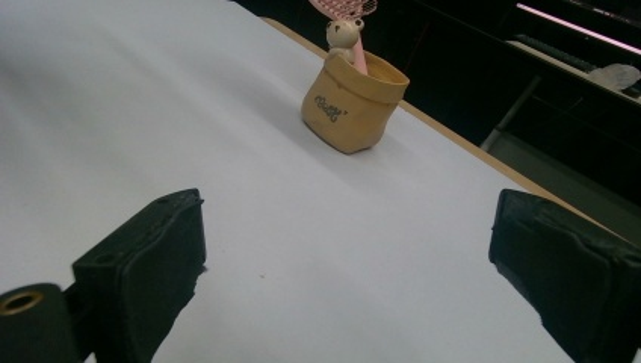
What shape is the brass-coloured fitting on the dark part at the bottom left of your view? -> Round
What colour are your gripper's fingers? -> Very dark, nearly black
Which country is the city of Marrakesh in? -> Marrakesh is in Morocco.
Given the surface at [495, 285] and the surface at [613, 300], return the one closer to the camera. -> The surface at [613, 300].
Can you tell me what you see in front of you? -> I see a white tabletop with a tan pot-like holder near its far edge, a small animal figure and a pink item in it, and two dark gripper fingers in the foreground.
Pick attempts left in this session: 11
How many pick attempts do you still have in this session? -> 11 pick attempts
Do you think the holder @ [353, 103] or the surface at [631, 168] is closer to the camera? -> The holder @ [353, 103].
